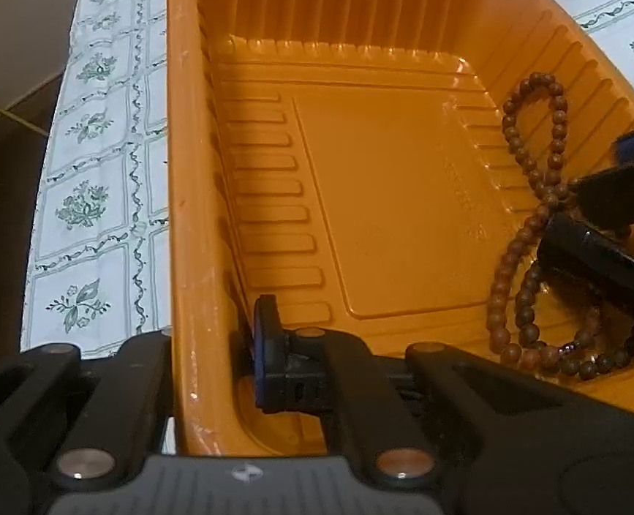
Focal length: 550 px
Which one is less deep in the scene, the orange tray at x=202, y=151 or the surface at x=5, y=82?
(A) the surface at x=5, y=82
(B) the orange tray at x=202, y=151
(B)
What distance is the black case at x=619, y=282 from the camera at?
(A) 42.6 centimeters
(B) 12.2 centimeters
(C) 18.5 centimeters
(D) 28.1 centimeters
(C)
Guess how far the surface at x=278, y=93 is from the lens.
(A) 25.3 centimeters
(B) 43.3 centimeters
(A)
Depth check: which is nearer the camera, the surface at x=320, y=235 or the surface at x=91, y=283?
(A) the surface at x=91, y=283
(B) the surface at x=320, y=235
(B)
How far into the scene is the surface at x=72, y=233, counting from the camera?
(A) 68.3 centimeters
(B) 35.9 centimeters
(B)
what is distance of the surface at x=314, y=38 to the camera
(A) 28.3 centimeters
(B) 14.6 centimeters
(A)
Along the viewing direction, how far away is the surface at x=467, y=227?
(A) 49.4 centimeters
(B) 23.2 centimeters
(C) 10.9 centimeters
(B)
